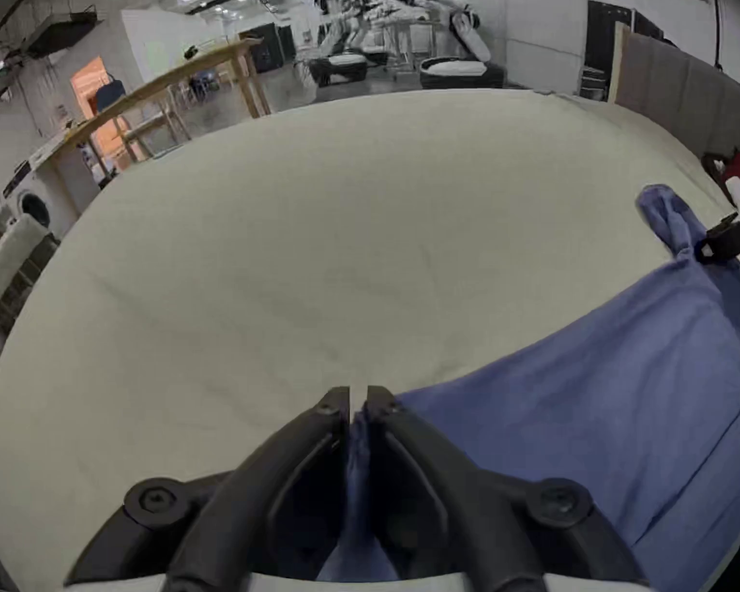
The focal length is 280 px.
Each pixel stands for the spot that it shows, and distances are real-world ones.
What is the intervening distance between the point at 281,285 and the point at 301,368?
87mm

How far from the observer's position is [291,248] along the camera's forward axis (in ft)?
0.896

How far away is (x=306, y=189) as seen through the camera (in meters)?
0.342

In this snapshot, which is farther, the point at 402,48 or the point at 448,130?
the point at 402,48

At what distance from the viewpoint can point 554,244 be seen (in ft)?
0.790

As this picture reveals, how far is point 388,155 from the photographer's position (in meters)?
0.380

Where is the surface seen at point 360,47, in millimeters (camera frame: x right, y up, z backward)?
(-86, 3753, -3028)

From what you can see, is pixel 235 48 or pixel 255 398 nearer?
pixel 255 398

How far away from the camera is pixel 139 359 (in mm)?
203

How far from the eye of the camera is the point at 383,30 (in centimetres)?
287.3

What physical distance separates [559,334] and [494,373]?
0.068 metres

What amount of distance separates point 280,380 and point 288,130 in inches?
21.69

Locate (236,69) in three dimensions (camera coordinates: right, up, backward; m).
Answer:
(-0.678, 1.153, -0.971)

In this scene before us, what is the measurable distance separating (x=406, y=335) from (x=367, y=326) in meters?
0.031

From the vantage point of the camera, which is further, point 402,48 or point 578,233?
point 402,48

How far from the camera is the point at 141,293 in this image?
0.259 meters

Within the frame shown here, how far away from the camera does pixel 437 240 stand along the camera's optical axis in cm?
25.8

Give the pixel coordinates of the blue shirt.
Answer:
(593, 405)
